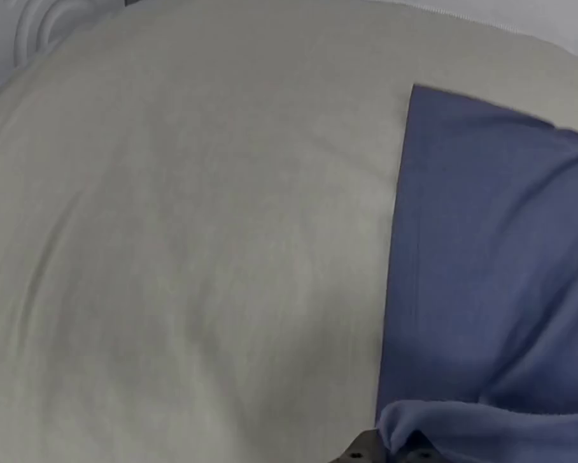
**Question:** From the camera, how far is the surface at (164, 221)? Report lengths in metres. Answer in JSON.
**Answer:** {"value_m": 0.293}

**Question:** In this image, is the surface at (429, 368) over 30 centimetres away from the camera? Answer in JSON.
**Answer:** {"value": false}

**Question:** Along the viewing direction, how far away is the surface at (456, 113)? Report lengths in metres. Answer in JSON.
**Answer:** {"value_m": 0.378}

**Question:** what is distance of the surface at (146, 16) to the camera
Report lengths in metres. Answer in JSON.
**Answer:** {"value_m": 0.766}

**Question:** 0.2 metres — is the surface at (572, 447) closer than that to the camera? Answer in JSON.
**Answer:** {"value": true}

